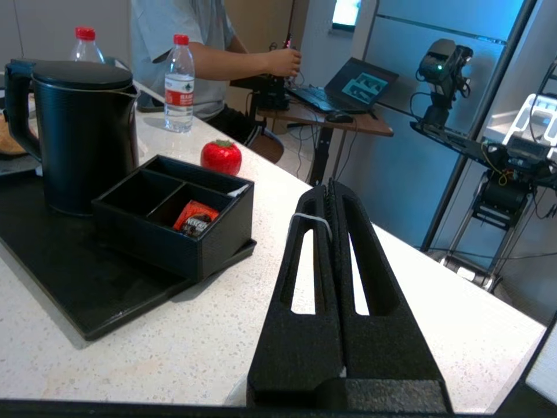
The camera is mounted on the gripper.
How far off is pixel (408, 175) from whoever took this picture, in feet? Answer: 5.4 ft
Let me know the depth of pixel (386, 145). Measure in feet. Answer: 5.6 ft
Seen from the camera, which is farther off, pixel (311, 23) or pixel (402, 98)? Answer: Pixel (311, 23)
